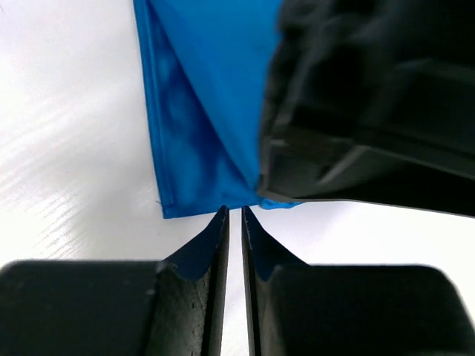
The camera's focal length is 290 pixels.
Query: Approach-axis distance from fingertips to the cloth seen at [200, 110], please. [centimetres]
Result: 7.2 centimetres or so.
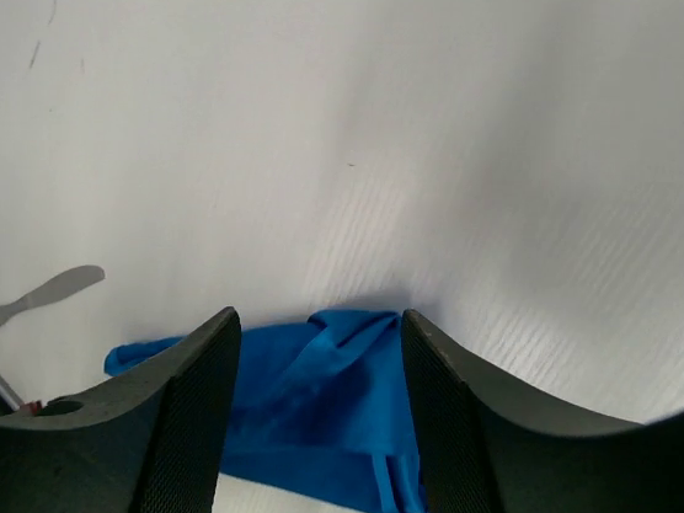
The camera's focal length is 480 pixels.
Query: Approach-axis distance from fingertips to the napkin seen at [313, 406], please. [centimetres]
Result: 2.0 centimetres or so.
